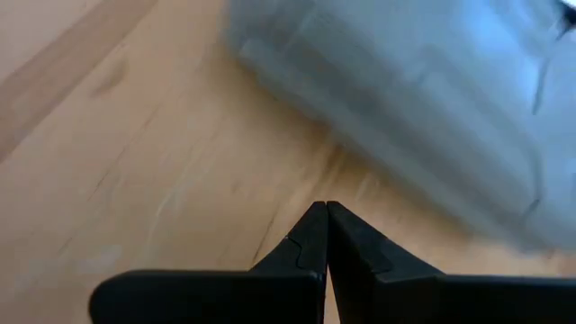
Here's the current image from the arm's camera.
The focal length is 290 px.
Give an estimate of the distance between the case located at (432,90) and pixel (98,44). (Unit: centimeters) 14.0 cm
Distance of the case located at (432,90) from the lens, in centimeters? 13.7 cm
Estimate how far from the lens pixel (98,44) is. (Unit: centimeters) 10.3 cm
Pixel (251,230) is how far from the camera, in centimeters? 11.9 cm
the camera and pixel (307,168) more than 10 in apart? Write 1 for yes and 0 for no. 0
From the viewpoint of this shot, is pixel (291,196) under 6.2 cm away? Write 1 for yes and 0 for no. 0
